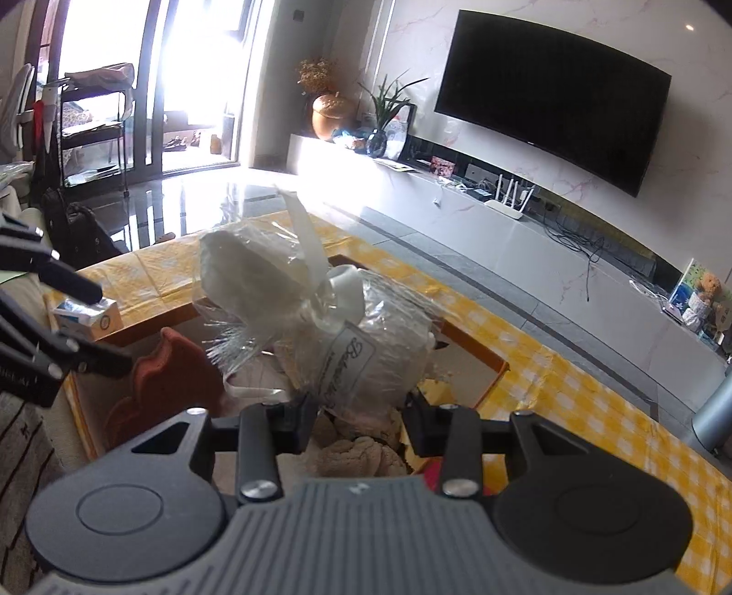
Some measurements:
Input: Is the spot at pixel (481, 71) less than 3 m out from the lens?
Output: Yes.
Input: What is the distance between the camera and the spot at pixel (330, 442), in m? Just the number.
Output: 0.26
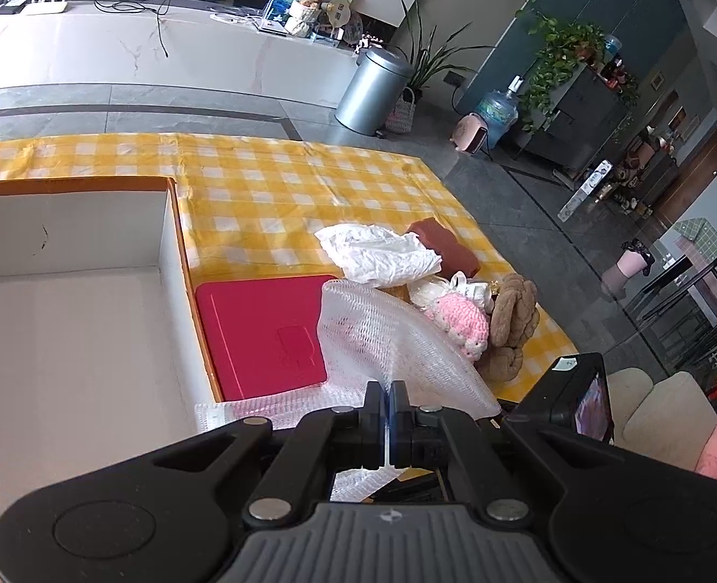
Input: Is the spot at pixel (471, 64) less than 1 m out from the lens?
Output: No.
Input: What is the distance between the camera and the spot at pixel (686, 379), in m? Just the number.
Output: 0.64
